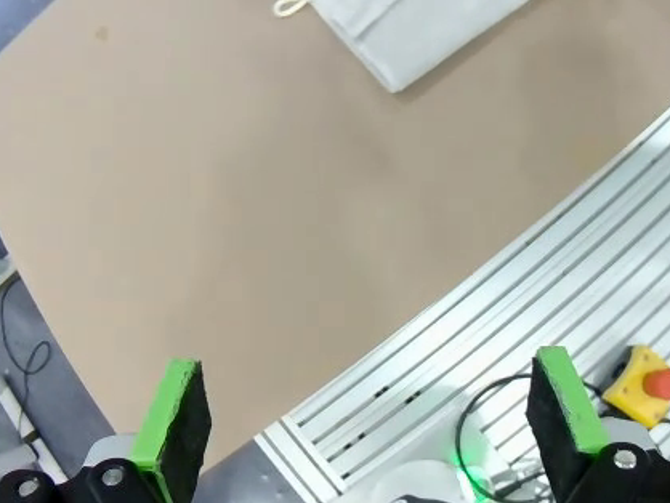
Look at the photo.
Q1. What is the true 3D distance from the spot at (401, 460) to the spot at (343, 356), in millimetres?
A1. Approx. 214 millimetres.

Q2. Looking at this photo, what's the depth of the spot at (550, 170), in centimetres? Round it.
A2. Approx. 57 centimetres.

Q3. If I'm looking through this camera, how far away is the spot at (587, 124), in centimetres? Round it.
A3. Approx. 57 centimetres.

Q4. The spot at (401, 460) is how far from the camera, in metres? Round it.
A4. Approx. 0.71 metres.

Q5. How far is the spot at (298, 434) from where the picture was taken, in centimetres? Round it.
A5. Approx. 73 centimetres.

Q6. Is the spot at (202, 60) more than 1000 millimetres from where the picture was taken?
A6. No.

